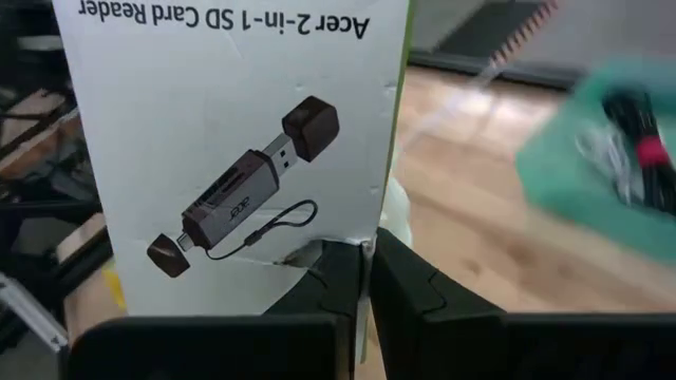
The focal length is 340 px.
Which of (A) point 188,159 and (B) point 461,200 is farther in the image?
(B) point 461,200

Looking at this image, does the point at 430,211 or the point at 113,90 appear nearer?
the point at 113,90

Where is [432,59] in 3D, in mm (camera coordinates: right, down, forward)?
(171, -228, 609)

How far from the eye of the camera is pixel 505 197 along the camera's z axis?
396 mm

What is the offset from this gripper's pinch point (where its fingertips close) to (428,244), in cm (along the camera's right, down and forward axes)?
(9.6, 4.6, 28.8)

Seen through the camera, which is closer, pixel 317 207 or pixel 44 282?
pixel 317 207

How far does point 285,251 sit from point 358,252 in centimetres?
2.4

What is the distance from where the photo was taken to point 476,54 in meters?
2.004

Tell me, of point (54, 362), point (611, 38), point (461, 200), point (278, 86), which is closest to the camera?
point (278, 86)

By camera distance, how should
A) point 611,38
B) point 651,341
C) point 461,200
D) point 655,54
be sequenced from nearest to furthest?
point 651,341
point 461,200
point 655,54
point 611,38

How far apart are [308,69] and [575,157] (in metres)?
0.419

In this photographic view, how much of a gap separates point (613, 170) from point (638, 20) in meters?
2.014

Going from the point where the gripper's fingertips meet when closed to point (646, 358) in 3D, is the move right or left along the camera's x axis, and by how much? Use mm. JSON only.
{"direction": "right", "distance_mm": 22}

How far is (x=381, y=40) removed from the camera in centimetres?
7.7

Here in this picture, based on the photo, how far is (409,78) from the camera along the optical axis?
24.46 inches

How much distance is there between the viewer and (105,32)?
0.084 m

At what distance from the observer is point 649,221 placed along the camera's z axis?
0.891 feet

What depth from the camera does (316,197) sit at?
3.64 inches

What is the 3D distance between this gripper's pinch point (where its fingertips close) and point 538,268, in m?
0.297

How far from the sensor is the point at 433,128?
51.7 cm

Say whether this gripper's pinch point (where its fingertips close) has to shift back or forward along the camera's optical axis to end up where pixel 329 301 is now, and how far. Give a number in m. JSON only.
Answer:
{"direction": "back", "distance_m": 0.047}

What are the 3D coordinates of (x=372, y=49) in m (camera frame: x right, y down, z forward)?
(0.008, -0.032, 0.078)

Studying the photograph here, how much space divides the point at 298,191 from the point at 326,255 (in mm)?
20

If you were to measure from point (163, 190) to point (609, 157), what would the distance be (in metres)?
0.424

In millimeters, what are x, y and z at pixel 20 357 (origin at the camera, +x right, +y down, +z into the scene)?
(-507, 272, 550)

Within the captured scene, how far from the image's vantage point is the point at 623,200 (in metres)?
0.333

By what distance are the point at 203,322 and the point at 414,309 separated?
1.60 inches
